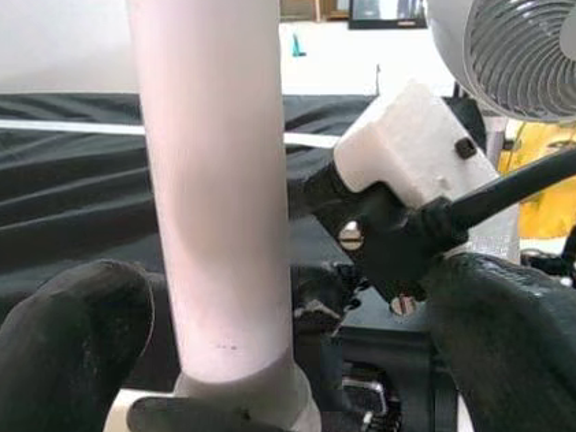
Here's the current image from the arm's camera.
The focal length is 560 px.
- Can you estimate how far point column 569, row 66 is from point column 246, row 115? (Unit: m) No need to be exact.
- 0.49 metres
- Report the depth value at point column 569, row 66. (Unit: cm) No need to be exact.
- 54 centimetres
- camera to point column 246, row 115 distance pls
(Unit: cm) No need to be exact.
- 14 centimetres
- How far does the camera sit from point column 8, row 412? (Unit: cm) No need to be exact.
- 6 centimetres
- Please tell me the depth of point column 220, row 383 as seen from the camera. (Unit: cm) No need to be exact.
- 17 centimetres
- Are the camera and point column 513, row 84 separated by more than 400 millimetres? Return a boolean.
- true
